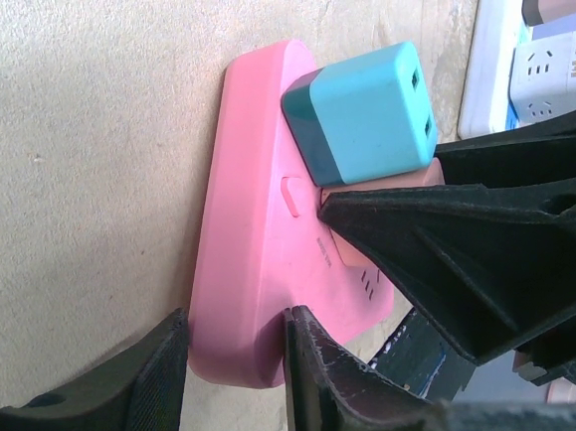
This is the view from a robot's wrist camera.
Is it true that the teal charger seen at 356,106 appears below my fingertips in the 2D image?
No
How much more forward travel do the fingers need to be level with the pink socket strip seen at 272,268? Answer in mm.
10 millimeters
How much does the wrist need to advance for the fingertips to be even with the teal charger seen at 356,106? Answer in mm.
48 millimeters
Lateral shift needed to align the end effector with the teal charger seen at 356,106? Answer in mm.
Right by 39 millimeters
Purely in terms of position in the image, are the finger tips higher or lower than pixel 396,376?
Higher
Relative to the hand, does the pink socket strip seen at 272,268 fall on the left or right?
Right
